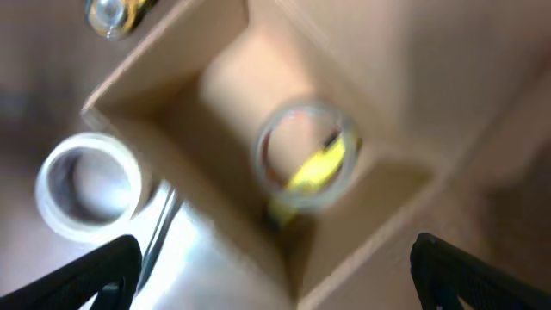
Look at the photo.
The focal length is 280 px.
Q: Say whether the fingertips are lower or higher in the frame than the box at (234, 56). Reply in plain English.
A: In the frame, the fingertips appear lower than the box at (234, 56).
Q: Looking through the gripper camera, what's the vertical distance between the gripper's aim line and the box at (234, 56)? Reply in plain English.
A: Shift 46 mm up to line up.
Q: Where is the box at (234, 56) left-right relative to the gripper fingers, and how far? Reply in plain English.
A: From here, 37 mm to the left.
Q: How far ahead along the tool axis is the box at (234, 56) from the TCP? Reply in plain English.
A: The box at (234, 56) is 200 mm ahead.
